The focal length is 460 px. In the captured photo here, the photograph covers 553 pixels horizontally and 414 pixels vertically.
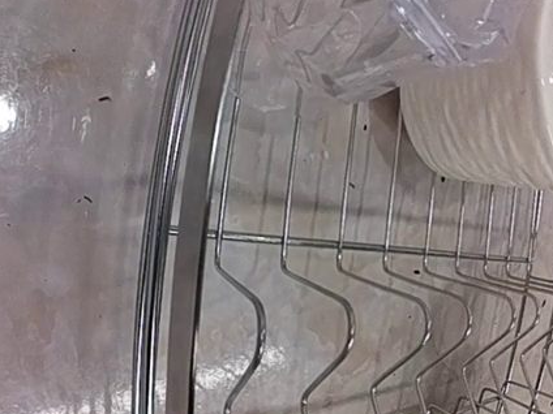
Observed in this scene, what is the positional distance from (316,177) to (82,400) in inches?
6.04

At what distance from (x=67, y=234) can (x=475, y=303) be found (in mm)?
277

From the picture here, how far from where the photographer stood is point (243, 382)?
21.6 cm

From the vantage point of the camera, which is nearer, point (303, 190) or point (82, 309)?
point (82, 309)

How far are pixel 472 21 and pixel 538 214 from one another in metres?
0.298

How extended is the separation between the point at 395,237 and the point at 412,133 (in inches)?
2.98

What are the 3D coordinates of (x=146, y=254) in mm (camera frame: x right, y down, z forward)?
(-55, 20, 190)

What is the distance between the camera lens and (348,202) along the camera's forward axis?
0.243 m

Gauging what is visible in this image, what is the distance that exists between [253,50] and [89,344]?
0.149 m

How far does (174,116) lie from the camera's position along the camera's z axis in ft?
0.627

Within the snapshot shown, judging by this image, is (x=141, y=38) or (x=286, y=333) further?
(x=286, y=333)

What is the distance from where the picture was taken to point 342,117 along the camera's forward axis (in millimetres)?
237

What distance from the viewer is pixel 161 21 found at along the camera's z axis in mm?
183

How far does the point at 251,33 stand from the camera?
0.672 feet

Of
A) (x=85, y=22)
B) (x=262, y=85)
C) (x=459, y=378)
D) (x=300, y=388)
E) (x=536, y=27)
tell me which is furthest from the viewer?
(x=459, y=378)

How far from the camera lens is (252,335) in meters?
0.219

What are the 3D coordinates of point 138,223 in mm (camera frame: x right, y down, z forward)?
(-58, 6, 187)

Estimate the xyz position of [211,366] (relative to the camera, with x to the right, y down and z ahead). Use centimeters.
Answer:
(-3.2, 7.5, 20.9)

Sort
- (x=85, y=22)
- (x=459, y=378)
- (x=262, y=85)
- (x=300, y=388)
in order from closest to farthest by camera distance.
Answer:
(x=85, y=22)
(x=262, y=85)
(x=300, y=388)
(x=459, y=378)

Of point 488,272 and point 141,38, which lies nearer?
point 141,38

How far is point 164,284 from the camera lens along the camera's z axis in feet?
0.640

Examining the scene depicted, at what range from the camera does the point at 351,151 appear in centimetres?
24.2

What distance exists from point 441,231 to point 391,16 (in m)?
0.201
